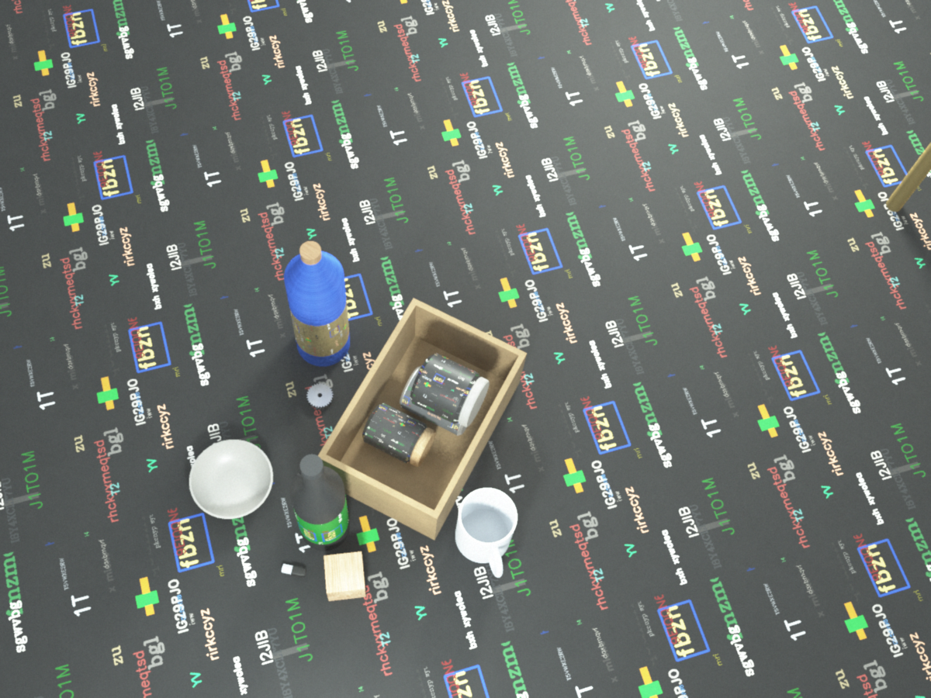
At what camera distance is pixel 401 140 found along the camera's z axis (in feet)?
6.709

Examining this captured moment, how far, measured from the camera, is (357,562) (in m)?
1.667

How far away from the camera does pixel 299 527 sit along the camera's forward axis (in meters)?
1.693

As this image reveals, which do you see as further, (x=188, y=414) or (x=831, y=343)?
(x=831, y=343)

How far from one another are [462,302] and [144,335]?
1.741 feet

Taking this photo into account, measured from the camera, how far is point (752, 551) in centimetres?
176.5

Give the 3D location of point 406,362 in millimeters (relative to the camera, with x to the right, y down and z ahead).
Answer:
(-98, 22, 1861)

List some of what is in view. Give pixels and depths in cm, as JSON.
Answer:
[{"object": "mug", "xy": [486, 526], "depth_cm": 175.4}, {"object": "bottle", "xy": [320, 505], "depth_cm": 154.2}]

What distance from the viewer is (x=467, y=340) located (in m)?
1.796

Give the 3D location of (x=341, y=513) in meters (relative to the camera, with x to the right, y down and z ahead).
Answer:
(-0.177, 0.235, 1.609)

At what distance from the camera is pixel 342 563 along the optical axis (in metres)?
1.665

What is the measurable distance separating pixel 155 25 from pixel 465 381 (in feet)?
3.223

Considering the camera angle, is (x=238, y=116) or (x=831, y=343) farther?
(x=238, y=116)

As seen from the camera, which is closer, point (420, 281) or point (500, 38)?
point (420, 281)

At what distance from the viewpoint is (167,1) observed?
2.146 m

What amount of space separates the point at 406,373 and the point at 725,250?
1.999 feet

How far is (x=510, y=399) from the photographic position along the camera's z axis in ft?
6.055

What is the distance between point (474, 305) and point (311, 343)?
30.1cm
